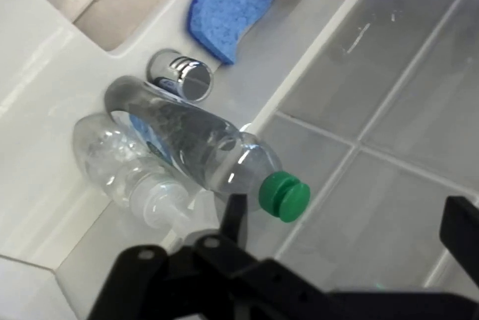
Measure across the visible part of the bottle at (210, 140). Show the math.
Physical span ≈ 4.8 cm
Edges: (189, 176), (224, 119)
Apparent span = √((224 - 189)² + (176 - 119)²) = 67 px
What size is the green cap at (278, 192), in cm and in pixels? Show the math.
Physical span ≈ 3.4 cm
Edges: (262, 182), (305, 209)
Apparent span = √((305 - 262)² + (209 - 182)²) = 51 px
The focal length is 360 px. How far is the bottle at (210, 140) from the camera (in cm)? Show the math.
Distance from the camera = focal length · physical span / apparent span = 360 · 4.8 / 67 = 25.8 cm
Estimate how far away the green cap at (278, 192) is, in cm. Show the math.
Distance from the camera = focal length · physical span / apparent span = 360 · 3.4 / 51 = 24.0 cm
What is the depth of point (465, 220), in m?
0.14
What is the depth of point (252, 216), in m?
0.32
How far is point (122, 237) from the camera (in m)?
0.36
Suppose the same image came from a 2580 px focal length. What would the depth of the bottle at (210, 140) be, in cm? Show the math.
Distance from the camera = focal length · physical span / apparent span = 2580 · 4.8 / 67 = 184.8 cm
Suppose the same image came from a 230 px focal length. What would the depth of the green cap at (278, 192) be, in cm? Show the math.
Distance from the camera = focal length · physical span / apparent span = 230 · 3.4 / 51 = 15.3 cm
